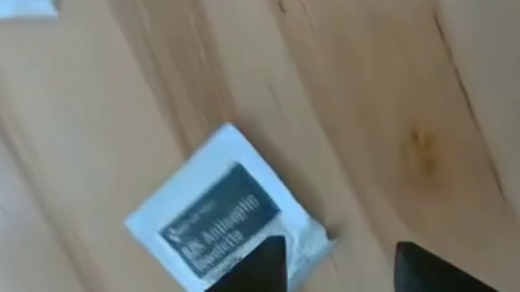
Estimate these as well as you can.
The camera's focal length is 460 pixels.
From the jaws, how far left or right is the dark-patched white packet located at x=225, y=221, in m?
0.035 left

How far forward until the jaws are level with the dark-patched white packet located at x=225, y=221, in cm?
3.6

